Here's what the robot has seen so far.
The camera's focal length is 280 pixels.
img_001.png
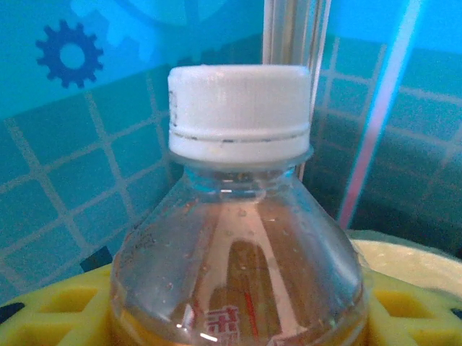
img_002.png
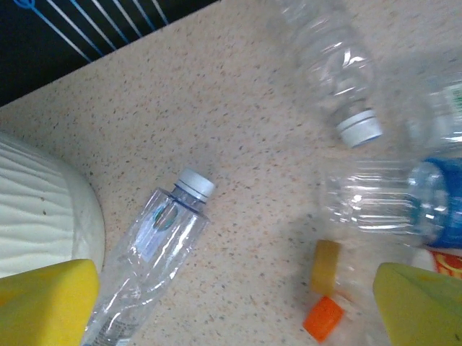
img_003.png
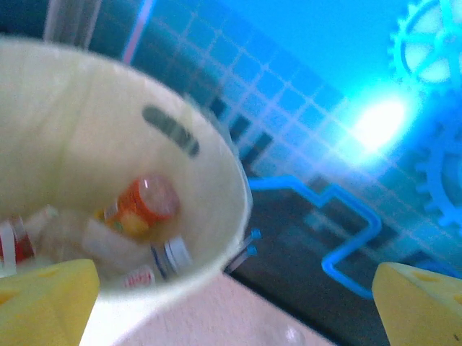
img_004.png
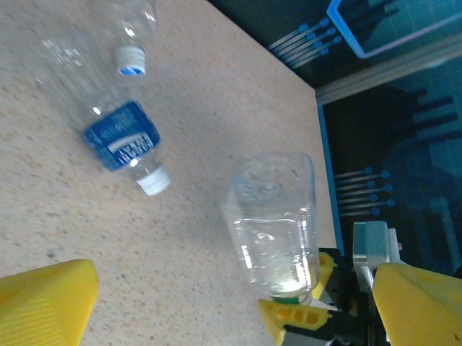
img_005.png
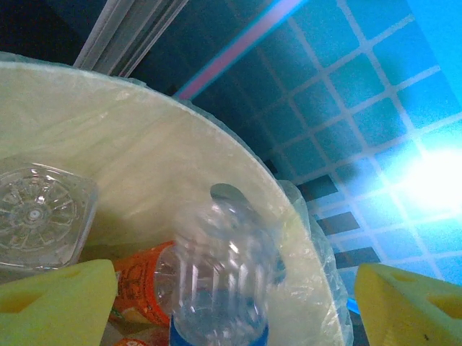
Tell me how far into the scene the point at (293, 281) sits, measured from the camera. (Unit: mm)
around 197 mm
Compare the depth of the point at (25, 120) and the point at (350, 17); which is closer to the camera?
the point at (25, 120)
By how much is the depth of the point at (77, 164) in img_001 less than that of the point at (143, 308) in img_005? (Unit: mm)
41 mm
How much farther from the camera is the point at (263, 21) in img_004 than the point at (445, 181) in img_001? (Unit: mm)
339 mm
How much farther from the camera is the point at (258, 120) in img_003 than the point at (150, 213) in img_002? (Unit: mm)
184 mm
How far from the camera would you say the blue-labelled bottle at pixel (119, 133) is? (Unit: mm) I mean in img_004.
around 258 mm
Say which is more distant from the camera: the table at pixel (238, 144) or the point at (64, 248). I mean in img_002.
the table at pixel (238, 144)
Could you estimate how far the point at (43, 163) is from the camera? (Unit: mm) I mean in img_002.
around 248 mm
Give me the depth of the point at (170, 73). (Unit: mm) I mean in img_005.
around 292 mm
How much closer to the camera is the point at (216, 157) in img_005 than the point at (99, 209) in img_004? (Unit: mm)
89 mm
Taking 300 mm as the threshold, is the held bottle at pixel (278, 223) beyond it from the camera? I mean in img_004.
no
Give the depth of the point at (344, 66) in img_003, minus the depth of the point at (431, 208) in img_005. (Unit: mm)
123 mm
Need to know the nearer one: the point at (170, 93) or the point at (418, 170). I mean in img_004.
the point at (170, 93)
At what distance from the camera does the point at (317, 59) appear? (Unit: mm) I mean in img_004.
around 705 mm
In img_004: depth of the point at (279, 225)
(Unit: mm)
around 169 mm
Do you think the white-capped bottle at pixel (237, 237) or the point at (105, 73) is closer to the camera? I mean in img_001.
the white-capped bottle at pixel (237, 237)
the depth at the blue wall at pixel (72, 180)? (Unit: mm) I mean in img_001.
around 162 mm
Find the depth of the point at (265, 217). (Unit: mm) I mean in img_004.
around 167 mm
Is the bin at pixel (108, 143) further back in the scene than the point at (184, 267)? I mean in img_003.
yes
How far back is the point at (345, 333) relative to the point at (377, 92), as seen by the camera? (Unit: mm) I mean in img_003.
around 249 mm
